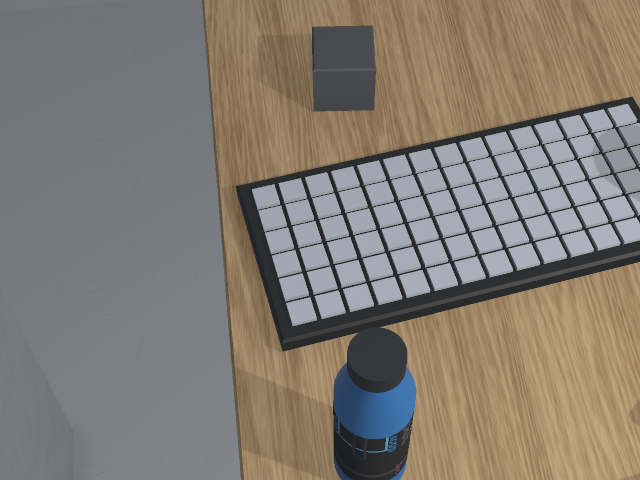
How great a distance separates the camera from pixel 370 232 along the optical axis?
2.272ft

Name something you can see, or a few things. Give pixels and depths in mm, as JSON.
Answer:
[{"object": "bottle", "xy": [373, 408], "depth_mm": 523}, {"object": "keyboard", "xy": [447, 222], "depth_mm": 696}]

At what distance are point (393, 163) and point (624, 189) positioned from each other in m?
0.16

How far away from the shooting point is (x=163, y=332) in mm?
1720

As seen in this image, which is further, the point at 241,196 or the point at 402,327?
the point at 241,196

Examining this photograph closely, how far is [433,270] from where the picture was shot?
67.5 cm

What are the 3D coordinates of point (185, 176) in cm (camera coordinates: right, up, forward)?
(-24.8, 11.7, 190.4)

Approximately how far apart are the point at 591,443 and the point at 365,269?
17.8 cm

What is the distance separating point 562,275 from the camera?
2.230 feet

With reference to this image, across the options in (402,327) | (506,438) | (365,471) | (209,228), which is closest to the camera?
(365,471)

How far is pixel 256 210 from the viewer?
2.322 feet

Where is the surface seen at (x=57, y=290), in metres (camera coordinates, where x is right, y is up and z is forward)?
(-0.449, -0.086, 1.769)

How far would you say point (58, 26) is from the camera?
212.9 centimetres

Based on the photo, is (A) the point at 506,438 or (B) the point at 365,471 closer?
(B) the point at 365,471

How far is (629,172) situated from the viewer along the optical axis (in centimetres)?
71.8

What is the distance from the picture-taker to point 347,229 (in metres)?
0.70

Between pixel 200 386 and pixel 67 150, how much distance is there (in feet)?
1.86

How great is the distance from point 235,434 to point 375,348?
1.14 metres
